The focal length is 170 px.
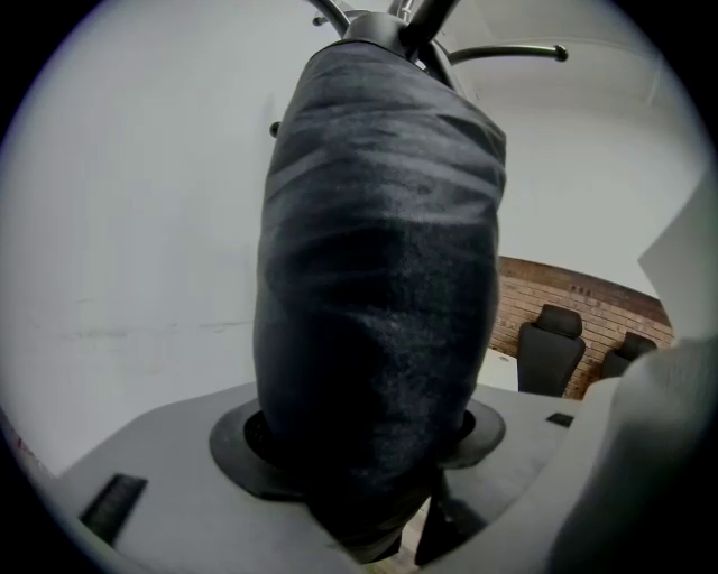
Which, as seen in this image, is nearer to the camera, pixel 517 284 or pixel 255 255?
pixel 255 255

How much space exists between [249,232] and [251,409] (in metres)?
0.363

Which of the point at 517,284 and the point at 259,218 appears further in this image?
the point at 517,284

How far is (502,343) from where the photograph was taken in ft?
3.724

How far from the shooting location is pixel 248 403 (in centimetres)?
6.2

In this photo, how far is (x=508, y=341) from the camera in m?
1.101

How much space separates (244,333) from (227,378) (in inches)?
5.14

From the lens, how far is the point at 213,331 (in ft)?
0.976

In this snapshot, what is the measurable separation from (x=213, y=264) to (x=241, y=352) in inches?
8.48

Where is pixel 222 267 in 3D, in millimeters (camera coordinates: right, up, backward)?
(-285, 40, -294)

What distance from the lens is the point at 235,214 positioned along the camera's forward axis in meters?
0.289

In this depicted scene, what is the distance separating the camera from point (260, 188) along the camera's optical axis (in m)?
0.309

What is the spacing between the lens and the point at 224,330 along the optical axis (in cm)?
31.4

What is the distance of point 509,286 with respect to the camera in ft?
3.710

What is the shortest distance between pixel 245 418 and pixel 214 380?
0.435 meters

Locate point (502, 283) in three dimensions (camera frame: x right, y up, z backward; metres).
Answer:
(1.191, 0.029, -1.177)

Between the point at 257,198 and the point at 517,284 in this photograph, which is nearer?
the point at 257,198

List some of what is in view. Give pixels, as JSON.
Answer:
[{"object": "folded umbrella", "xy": [380, 279]}]
